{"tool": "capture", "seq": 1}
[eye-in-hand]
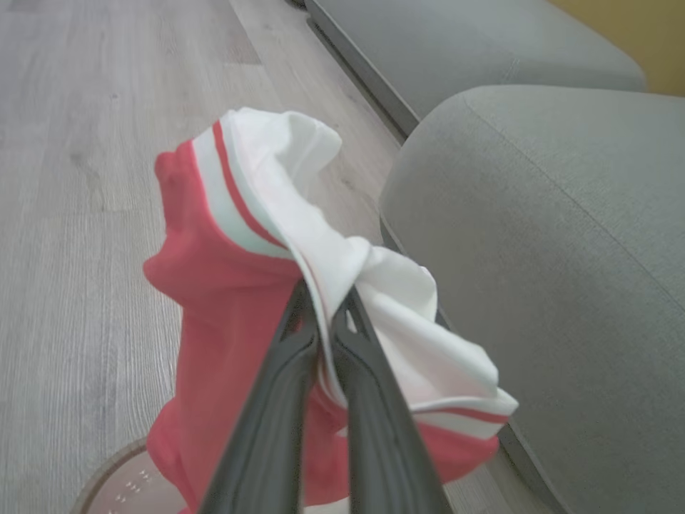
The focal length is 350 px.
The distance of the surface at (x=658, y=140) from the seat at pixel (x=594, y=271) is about 24.5 cm.
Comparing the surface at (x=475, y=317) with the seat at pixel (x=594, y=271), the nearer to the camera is the seat at pixel (x=594, y=271).
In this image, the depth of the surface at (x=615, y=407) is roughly 31.9 cm.
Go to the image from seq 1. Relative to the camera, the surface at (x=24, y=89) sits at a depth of 75.8 cm.
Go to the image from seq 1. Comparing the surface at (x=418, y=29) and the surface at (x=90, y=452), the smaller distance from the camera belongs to the surface at (x=90, y=452).
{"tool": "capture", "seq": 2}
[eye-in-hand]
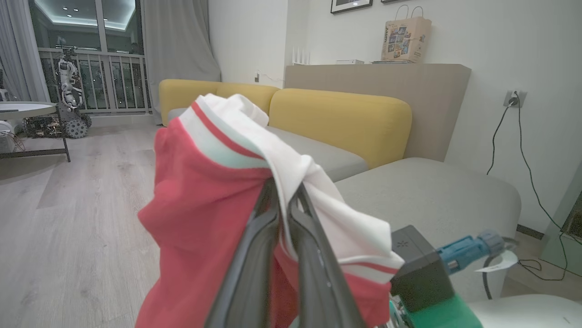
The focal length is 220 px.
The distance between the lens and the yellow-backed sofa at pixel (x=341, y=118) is 143.1 cm.
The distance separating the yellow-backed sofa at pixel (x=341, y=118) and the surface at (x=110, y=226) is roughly 139.2 cm.
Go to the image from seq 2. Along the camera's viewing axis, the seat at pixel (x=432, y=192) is 81.1 cm out.
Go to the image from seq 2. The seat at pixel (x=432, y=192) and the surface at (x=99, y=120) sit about 378.7 cm from each other.
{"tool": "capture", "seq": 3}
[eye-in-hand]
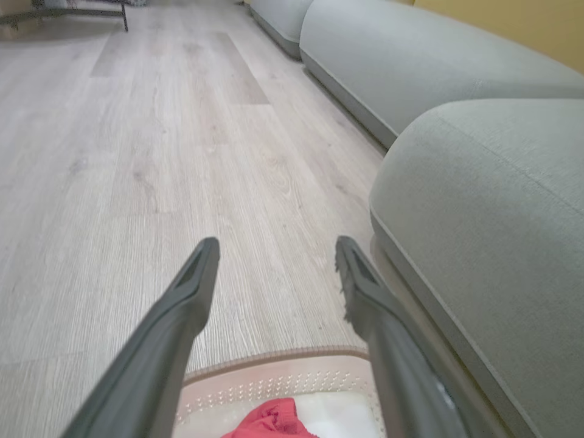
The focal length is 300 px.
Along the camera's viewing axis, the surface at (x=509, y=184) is 37.6 cm out.
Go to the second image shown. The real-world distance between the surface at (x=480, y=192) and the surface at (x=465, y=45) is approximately 97.5 cm.
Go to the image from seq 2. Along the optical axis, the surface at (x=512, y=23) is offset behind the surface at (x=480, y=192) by 26.5 cm.
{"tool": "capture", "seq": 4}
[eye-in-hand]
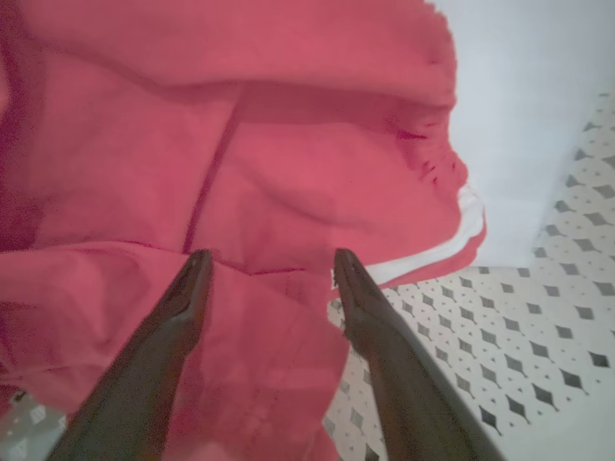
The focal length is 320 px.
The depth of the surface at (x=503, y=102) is 13.9 cm.
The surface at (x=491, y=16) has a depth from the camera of 11.8 cm.
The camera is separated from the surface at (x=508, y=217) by 17.6 cm.
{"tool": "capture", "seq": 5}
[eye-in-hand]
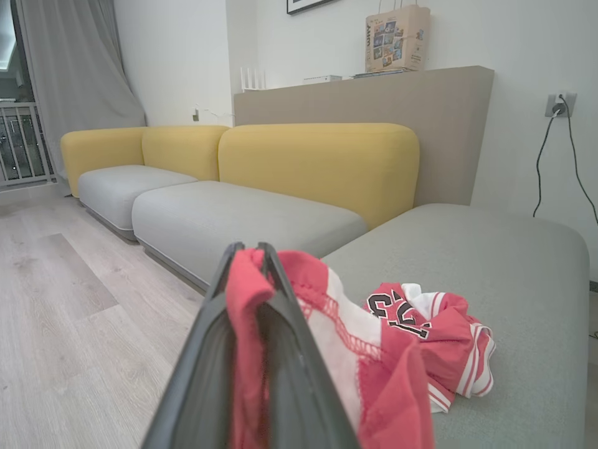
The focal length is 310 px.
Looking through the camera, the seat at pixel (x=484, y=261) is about 80.9 cm away.
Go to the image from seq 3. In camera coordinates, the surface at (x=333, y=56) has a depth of 120.6 cm.
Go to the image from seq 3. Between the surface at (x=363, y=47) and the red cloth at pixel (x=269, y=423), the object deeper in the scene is the surface at (x=363, y=47).
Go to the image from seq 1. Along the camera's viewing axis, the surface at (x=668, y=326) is 29.3 cm out.
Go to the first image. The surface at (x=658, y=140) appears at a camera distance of 42.3 cm.
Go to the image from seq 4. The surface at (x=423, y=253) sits 14.3 cm from the camera.
